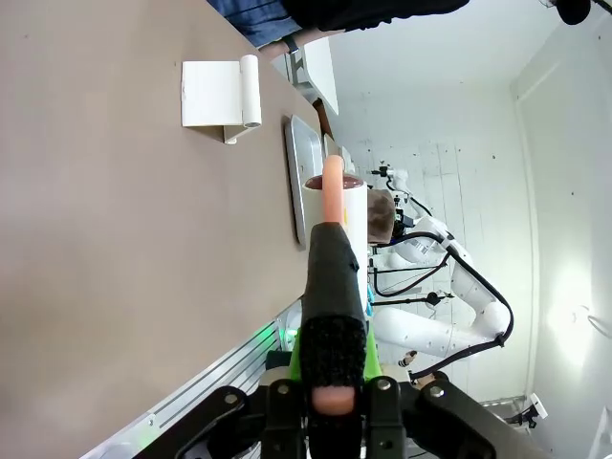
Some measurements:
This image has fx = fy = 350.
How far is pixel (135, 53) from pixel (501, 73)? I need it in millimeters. 3714 millimeters
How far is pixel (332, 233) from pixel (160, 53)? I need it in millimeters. 396 millimeters
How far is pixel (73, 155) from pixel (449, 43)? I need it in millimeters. 3313 millimeters
